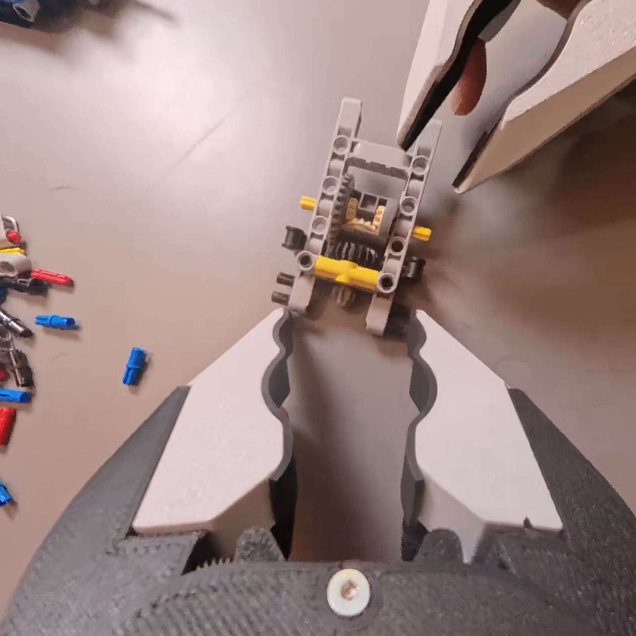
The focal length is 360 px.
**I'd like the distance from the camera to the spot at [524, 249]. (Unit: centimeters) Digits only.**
15.4

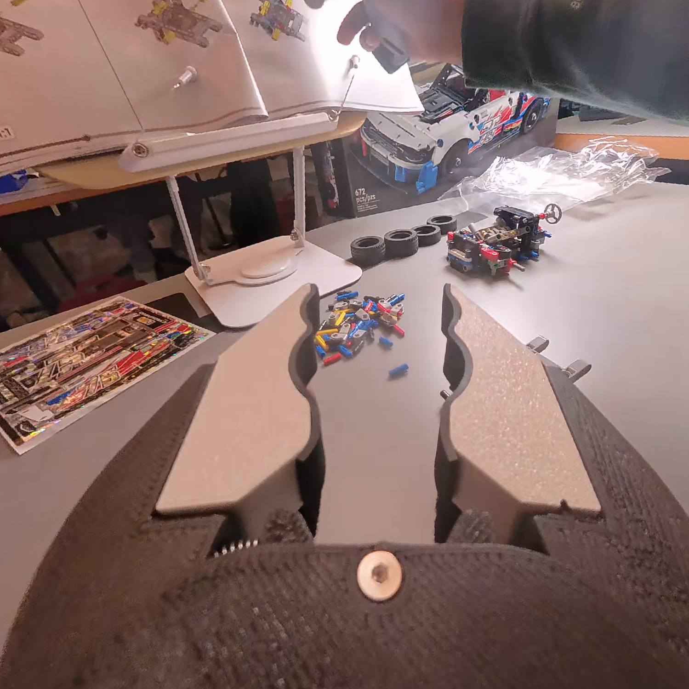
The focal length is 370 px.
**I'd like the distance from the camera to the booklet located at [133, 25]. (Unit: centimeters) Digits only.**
30.9

